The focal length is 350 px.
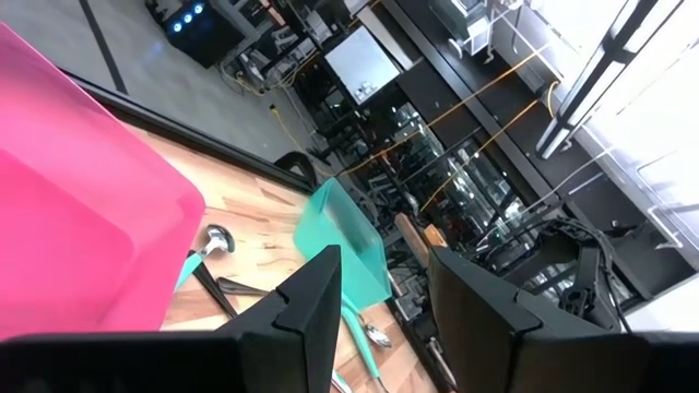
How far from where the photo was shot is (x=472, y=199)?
14.662 ft

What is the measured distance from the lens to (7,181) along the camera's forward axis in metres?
0.228

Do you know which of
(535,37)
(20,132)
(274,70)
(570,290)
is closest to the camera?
(20,132)

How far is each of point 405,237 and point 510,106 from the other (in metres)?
3.368

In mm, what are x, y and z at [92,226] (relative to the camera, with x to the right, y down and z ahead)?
(-196, 20, 263)

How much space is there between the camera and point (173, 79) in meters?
2.565

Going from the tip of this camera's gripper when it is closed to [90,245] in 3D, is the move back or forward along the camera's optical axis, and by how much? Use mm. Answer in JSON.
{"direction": "forward", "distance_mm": 142}

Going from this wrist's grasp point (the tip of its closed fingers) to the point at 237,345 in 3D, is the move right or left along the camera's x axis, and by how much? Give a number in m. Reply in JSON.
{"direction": "left", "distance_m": 0.022}

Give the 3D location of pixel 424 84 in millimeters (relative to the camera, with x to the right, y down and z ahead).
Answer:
(955, -1549, 4748)

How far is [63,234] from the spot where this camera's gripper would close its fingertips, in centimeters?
24.6

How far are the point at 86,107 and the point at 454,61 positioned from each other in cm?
503.4

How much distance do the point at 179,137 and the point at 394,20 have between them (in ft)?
16.720

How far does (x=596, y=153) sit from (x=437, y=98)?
2.057 meters

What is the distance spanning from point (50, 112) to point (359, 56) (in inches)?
193.86

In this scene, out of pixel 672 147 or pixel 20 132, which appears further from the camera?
pixel 672 147

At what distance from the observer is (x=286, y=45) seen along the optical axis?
4066 millimetres

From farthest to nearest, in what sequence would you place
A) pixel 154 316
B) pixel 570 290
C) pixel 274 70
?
pixel 274 70
pixel 570 290
pixel 154 316

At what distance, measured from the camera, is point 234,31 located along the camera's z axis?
3045 mm

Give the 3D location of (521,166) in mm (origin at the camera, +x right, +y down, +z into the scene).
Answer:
(2140, -424, 4482)

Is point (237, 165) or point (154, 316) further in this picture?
point (237, 165)

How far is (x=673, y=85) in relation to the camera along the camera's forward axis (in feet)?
9.730

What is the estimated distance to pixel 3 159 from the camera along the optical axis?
236 millimetres

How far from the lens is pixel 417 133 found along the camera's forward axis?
4.550 metres

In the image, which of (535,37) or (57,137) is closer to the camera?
(57,137)

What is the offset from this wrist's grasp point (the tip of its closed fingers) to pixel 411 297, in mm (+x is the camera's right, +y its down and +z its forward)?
(134, 224, 770)

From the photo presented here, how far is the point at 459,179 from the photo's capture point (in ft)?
14.771

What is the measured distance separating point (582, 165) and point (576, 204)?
1.662ft
